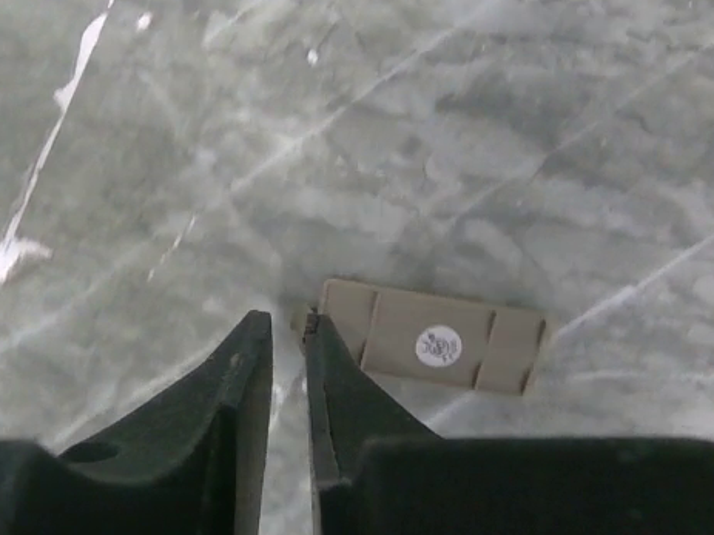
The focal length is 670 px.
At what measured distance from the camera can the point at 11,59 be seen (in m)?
0.138

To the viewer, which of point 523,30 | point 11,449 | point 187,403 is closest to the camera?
point 11,449

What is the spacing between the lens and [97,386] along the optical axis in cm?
17.1

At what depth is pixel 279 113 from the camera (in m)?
0.145

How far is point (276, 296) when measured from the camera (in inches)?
6.40

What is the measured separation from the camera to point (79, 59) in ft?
0.456

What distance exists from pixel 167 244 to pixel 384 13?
0.072 metres

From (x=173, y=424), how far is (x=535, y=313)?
0.349 ft

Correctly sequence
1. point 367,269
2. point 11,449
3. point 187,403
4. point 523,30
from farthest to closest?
point 367,269 → point 523,30 → point 187,403 → point 11,449

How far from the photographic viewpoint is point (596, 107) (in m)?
0.147

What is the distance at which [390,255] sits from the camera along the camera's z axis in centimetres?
15.9

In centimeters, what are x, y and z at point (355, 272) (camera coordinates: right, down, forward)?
(-0.1, 0.1, 16.1)

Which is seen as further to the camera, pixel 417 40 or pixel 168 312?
pixel 168 312

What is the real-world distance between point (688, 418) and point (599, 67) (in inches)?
3.75

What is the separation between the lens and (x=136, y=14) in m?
0.136

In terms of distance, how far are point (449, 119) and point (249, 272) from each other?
5.8 cm

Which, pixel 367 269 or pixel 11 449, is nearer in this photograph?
pixel 11 449

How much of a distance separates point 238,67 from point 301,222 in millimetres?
38

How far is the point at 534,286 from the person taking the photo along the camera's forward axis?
0.536 ft

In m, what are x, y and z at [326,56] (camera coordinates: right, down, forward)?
(-0.007, -0.045, 0.141)

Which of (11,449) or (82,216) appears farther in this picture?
(82,216)

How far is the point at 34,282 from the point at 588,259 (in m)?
0.133

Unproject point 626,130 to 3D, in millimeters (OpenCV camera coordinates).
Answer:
(59, -30, 149)
